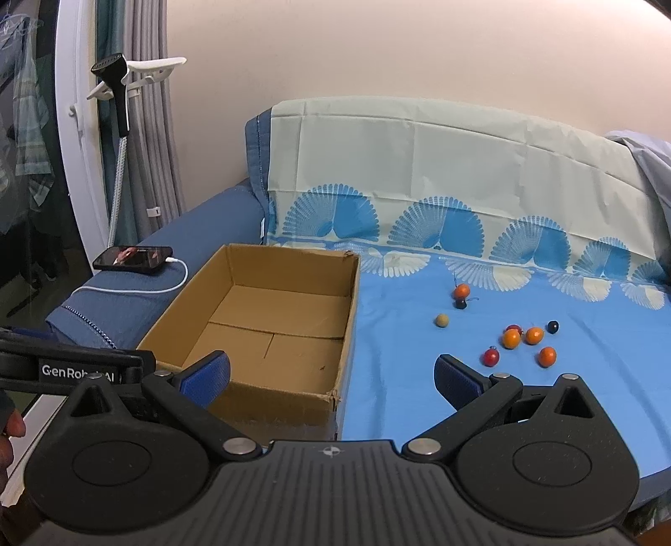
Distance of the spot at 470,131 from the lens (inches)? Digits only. 28.1
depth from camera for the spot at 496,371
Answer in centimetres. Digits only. 50.1
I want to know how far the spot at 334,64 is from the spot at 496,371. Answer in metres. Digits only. 0.941
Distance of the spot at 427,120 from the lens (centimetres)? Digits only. 72.9
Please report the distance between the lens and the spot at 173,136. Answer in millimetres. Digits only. 1046
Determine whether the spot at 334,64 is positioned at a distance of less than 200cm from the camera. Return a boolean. True
